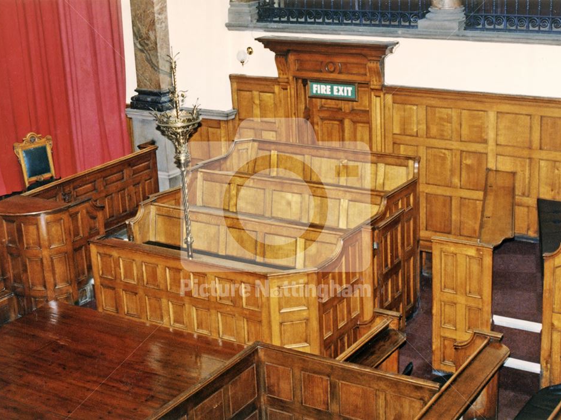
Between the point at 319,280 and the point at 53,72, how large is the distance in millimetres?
5357

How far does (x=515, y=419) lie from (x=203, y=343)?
247 cm

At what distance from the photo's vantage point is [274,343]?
673 cm

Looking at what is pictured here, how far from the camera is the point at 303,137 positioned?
1080cm

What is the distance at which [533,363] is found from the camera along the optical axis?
7306 mm

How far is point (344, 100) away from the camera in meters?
10.4

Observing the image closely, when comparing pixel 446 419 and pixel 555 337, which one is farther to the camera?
pixel 555 337

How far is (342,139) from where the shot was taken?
1059 centimetres

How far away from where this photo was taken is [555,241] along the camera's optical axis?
797cm

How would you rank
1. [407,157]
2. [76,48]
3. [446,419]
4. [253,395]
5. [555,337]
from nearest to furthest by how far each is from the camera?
[446,419]
[253,395]
[555,337]
[407,157]
[76,48]

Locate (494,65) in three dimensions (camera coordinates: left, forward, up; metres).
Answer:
(-2.38, 9.23, 1.61)

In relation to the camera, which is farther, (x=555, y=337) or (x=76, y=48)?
(x=76, y=48)

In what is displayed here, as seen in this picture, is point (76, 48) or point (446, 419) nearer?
point (446, 419)

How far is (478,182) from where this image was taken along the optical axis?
959cm

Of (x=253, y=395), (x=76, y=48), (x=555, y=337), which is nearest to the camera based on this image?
(x=253, y=395)

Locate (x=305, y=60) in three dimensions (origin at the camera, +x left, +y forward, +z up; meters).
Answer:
(-0.31, 10.38, 1.87)

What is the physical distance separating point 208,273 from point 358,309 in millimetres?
1421

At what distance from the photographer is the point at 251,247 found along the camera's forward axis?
769cm

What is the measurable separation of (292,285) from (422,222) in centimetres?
389

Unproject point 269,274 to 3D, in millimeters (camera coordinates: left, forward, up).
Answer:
(83, 6523, -506)

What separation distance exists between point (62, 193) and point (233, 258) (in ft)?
8.20

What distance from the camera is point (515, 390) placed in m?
6.97

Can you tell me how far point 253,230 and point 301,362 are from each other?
230 centimetres
